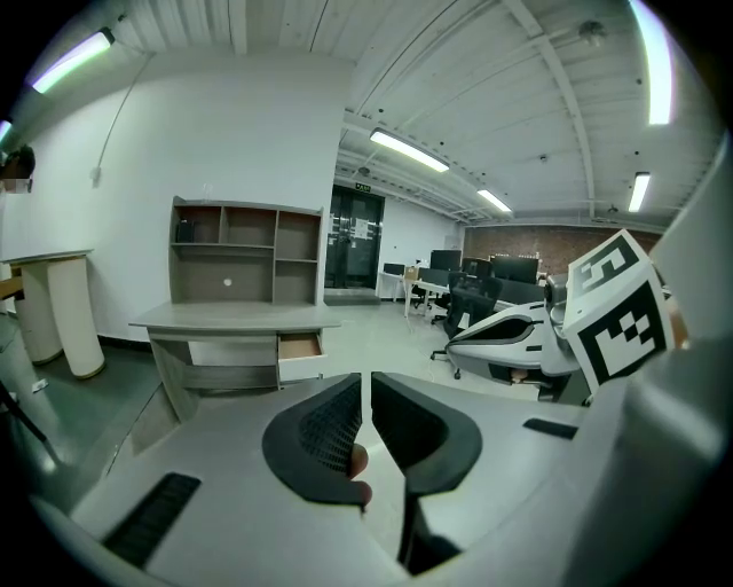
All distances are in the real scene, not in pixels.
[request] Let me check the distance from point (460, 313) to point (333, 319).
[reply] Best guess: 1294 mm.
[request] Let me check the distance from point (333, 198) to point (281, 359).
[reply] Best guess: 3859 mm.
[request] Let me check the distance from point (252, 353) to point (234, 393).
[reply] Best guess: 471 mm.
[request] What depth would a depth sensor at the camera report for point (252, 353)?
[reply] That's 898 mm.
